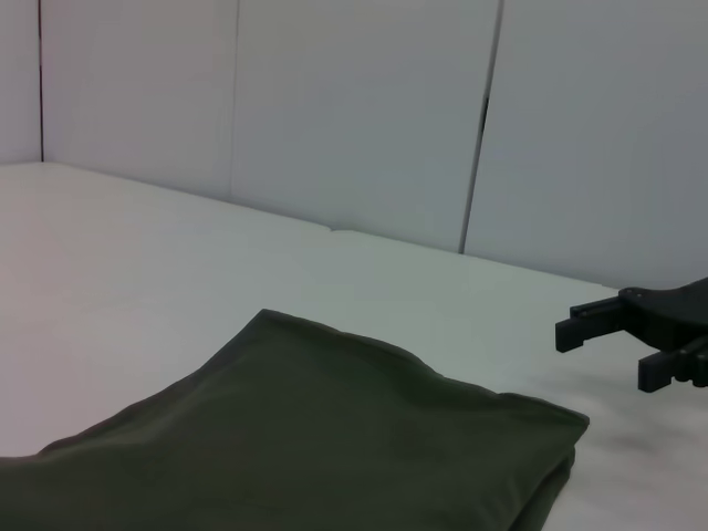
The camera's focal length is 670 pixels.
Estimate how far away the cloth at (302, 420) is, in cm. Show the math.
True size ≈ 30.0 cm
Endpoints: (106, 420), (586, 420)
Apparent size = 586 − 106 = 480 px
Depth = focal length × true size ÷ apparent size = 670 × 30.0 ÷ 480 = 41.9 cm
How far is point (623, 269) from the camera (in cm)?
75.8
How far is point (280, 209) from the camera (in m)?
0.931
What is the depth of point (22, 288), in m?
0.577
